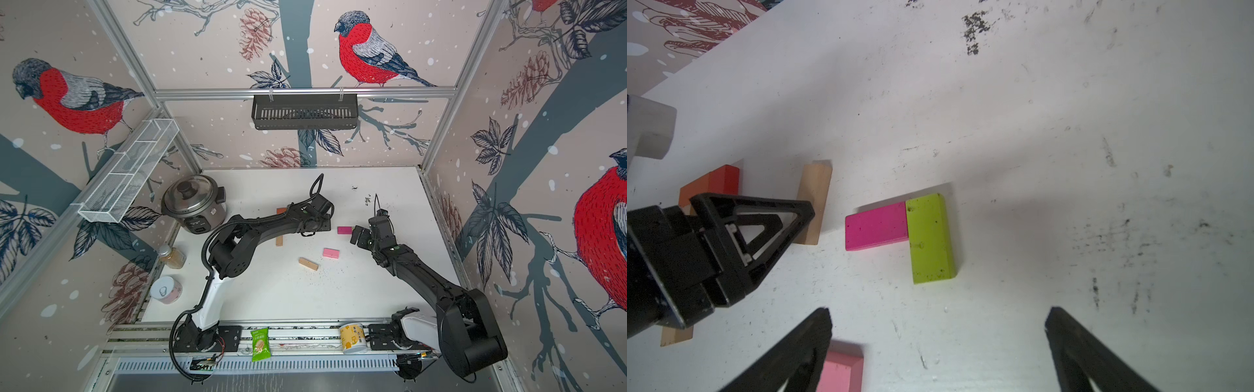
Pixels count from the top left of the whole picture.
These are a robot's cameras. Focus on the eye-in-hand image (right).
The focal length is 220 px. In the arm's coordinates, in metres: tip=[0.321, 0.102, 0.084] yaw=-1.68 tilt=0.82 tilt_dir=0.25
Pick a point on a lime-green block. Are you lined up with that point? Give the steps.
Lime-green block: at (931, 237)
Where the gripper would land if it went straight down: (975, 297)
Offset right in the image ≈ -0.027 m
Offset up in the image ≈ 0.039 m
Image right, in the arm's axes = (cos(yaw), sin(yaw)) = (cos(-1.68), sin(-1.68)) = (-0.109, -0.994)
Image up, in the arm's axes = (-sin(yaw), cos(yaw)) = (0.994, -0.109)
Move = offset right × image right + offset up × image up = -0.027 × (-0.109, -0.994) + 0.039 × (0.994, -0.109) = (0.042, 0.023) m
Target = tip + move = (0.321, 0.102) + (0.042, 0.023) = (0.363, 0.125) m
Distance to move = √(0.042² + 0.023²) = 0.048 m
Lined up (within 0.02 m)? 0.048 ≥ 0.02, so no
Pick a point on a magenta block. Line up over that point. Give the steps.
Magenta block: at (876, 227)
Where the gripper would land if it went straight down: (975, 297)
Offset right in the image ≈ -0.077 m
Offset up in the image ≈ 0.048 m
Image right, in the arm's axes = (cos(yaw), sin(yaw)) = (cos(-1.68), sin(-1.68)) = (-0.109, -0.994)
Image up, in the arm's axes = (-sin(yaw), cos(yaw)) = (0.994, -0.109)
Move = offset right × image right + offset up × image up = -0.077 × (-0.109, -0.994) + 0.048 × (0.994, -0.109) = (0.056, 0.071) m
Target = tip + move = (0.321, 0.102) + (0.056, 0.071) = (0.377, 0.173) m
Distance to move = √(0.056² + 0.071²) = 0.090 m
Lined up before moving (within 0.02 m)? 0.090 ≥ 0.02, so no
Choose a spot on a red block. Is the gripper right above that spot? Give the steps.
Red block: at (725, 180)
Where the gripper would land if it went straight down: (975, 297)
Offset right in the image ≈ -0.298 m
Offset up in the image ≈ 0.109 m
Image right, in the arm's axes = (cos(yaw), sin(yaw)) = (cos(-1.68), sin(-1.68)) = (-0.109, -0.994)
Image up, in the arm's axes = (-sin(yaw), cos(yaw)) = (0.994, -0.109)
Move = offset right × image right + offset up × image up = -0.298 × (-0.109, -0.994) + 0.109 × (0.994, -0.109) = (0.141, 0.284) m
Target = tip + move = (0.321, 0.102) + (0.141, 0.284) = (0.462, 0.386) m
Distance to move = √(0.141² + 0.284²) = 0.317 m
Lined up (within 0.02 m)? 0.317 ≥ 0.02, so no
